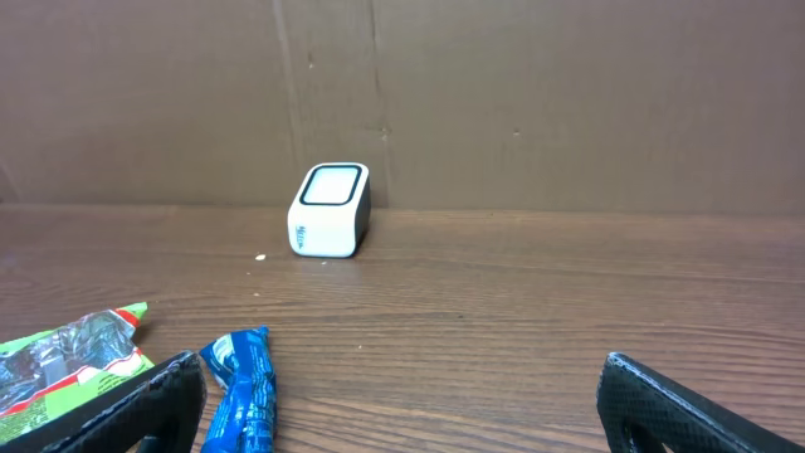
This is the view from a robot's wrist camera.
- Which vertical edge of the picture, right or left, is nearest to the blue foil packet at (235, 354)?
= left
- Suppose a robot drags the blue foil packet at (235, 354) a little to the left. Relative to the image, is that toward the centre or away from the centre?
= away from the centre
